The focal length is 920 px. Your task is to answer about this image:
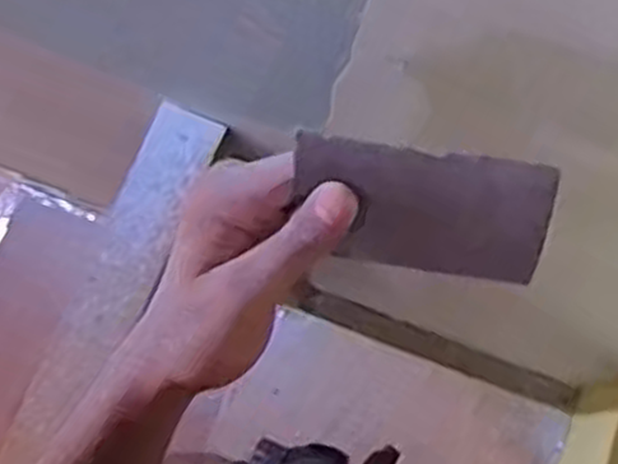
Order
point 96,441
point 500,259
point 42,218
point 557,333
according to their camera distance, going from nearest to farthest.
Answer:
point 500,259 → point 96,441 → point 557,333 → point 42,218

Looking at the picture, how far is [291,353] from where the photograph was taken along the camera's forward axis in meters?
1.738

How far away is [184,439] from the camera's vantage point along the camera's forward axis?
68.52 inches

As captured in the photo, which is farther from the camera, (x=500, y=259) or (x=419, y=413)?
(x=419, y=413)

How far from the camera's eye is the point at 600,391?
5.315ft

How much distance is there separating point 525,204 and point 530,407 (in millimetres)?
1402

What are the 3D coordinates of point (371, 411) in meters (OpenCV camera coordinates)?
(0.118, 0.335, 1.732)

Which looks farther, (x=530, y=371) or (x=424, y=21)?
(x=530, y=371)

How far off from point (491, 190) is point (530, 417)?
140.9 cm

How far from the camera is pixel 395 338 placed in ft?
5.693

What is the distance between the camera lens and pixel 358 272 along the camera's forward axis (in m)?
1.714

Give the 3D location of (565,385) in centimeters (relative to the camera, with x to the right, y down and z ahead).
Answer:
(46.7, 28.1, 164.9)

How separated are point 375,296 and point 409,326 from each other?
88mm

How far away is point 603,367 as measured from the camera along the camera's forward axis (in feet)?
5.333

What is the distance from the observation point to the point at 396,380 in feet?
5.691

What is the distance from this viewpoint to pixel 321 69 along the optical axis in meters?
0.588

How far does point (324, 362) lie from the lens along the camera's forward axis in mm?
1741

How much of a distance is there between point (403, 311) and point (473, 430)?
252mm

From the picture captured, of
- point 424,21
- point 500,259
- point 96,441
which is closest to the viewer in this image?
point 500,259

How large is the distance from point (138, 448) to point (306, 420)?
135.8cm

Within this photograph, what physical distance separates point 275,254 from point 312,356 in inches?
55.10

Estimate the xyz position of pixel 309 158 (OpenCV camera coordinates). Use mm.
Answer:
(0, -27, 345)
